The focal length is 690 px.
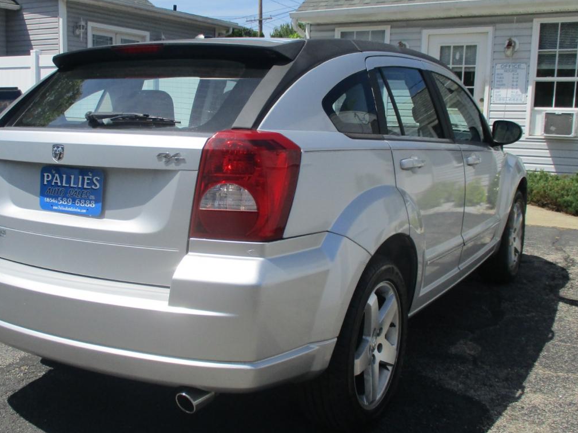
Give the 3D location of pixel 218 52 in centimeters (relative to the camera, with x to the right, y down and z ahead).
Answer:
(-29, -67, 282)

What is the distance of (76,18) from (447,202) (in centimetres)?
1444

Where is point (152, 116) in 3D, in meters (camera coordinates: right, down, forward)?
(-0.54, -0.39, 2.70)

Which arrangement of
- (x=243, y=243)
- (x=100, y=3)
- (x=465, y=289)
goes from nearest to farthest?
(x=243, y=243), (x=465, y=289), (x=100, y=3)

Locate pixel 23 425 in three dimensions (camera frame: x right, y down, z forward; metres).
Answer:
(-1.20, 0.94, 3.05)

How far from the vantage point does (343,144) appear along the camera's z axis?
111 inches

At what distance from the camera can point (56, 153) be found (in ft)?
8.86

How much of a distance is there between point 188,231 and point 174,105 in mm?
582

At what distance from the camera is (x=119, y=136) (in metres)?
2.56

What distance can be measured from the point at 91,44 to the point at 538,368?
15.1 metres

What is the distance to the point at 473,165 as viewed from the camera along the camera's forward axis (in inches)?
172

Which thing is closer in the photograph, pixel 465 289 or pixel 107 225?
pixel 107 225

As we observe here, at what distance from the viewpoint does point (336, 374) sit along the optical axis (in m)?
2.78

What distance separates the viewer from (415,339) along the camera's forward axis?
4344 millimetres

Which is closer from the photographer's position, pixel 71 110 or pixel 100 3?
pixel 71 110

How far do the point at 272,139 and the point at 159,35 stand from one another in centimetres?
1709

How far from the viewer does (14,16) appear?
16648mm

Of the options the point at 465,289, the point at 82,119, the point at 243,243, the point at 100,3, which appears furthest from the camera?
the point at 100,3

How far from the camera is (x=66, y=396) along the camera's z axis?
3.36 metres

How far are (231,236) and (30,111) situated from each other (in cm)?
140

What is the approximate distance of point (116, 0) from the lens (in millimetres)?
17645

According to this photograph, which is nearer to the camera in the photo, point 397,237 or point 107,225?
point 107,225

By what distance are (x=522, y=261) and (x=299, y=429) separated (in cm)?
424
